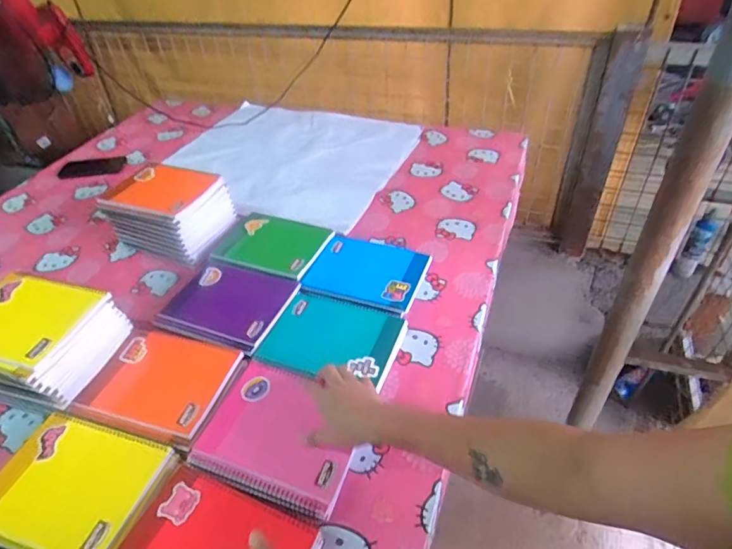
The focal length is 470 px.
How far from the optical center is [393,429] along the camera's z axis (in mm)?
513

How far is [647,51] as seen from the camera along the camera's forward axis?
1126 mm

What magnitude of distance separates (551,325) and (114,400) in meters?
1.43

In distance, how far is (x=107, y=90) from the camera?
1776 mm

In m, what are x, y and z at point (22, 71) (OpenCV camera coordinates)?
(-1.090, -0.646, 1.487)

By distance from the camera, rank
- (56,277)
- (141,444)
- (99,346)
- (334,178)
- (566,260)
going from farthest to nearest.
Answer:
(566,260), (334,178), (56,277), (99,346), (141,444)

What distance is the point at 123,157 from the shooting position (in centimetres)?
133.1

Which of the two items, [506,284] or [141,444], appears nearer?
[141,444]

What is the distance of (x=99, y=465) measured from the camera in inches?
23.52

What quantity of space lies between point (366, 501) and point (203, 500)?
0.19m

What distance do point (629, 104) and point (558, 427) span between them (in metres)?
1.11

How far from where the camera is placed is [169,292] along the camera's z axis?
35.72 inches

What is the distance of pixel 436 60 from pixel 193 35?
2.547ft

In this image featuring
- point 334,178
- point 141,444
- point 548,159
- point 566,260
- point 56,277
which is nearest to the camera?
point 141,444

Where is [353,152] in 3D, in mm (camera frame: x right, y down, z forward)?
(-31, -317, 1213)

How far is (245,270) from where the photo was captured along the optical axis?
86.4 centimetres

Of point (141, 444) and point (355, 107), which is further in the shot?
point (355, 107)

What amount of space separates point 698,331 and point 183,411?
1.60 m

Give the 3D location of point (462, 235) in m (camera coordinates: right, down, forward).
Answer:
(0.197, -0.080, 0.958)

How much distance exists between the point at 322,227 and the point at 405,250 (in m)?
0.18

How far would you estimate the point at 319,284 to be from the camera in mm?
820

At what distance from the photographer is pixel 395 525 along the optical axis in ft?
1.81
